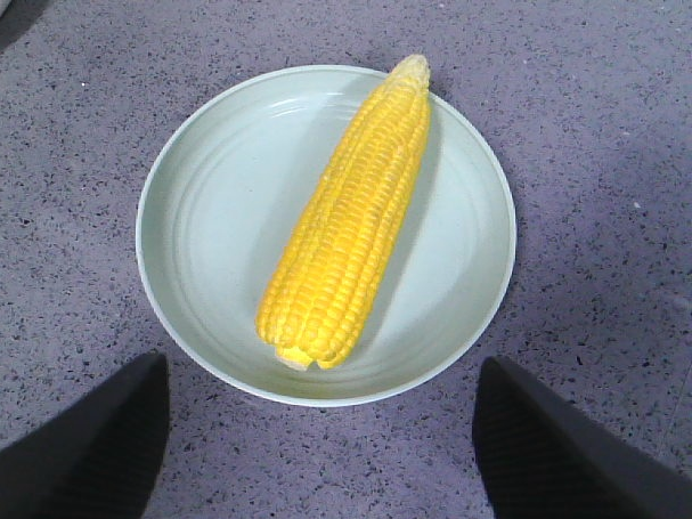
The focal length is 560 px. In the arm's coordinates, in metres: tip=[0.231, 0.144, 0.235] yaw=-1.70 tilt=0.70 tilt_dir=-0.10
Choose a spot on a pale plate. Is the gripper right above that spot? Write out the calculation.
Pale plate: pixel (231, 179)
Going straight down, the gripper lands at: (326, 426)
Offset right in the picture ≈ -0.056 m
Offset up in the picture ≈ 0.136 m
Picture right, in the arm's axes = (cos(yaw), sin(yaw)) = (cos(-1.70), sin(-1.70)) = (-0.129, -0.992)
Picture up, in the arm's axes = (-sin(yaw), cos(yaw)) = (0.992, -0.129)
Move = offset right · picture right + offset up · picture up = -0.056 · (-0.129, -0.992) + 0.136 · (0.992, -0.129) = (0.142, 0.038) m
New position = tip + move = (0.231, 0.144) + (0.142, 0.038) = (0.373, 0.182) m
Distance to move = √(0.142² + 0.038²) = 0.147 m
Lined up (within 0.02 m)? 0.147 ≥ 0.02, so no
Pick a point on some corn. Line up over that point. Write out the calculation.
Corn: pixel (320, 291)
Going straight down, the gripper lands at: (326, 426)
Offset right in the picture ≈ -0.003 m
Offset up in the picture ≈ 0.057 m
Picture right, in the arm's axes = (cos(yaw), sin(yaw)) = (cos(-1.70), sin(-1.70)) = (-0.129, -0.992)
Picture up, in the arm's axes = (-sin(yaw), cos(yaw)) = (0.992, -0.129)
Move = offset right · picture right + offset up · picture up = -0.003 · (-0.129, -0.992) + 0.057 · (0.992, -0.129) = (0.057, -0.004) m
New position = tip + move = (0.231, 0.144) + (0.057, -0.004) = (0.288, 0.140) m
Distance to move = √(0.057² + (-0.004)²) = 0.057 m
Already lined up (within 0.02 m)? 0.057 ≥ 0.02, so no
